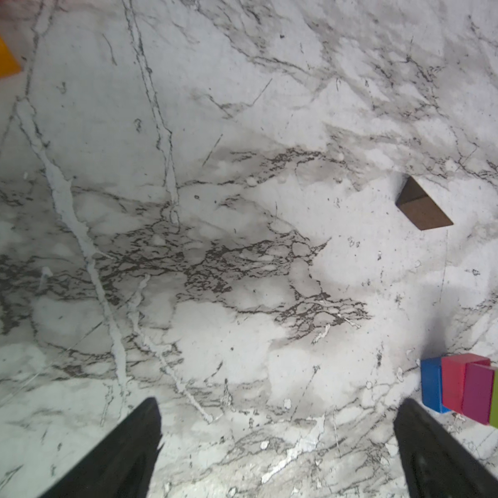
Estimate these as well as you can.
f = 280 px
Q: Which way does the brown block at column 419, row 208 travel if it's shoved outward, away from the photo's middle, right or left?
A: right
Q: Turned upside down by a half turn, would the image show the brown block at column 419, row 208 in its left half?
A: yes
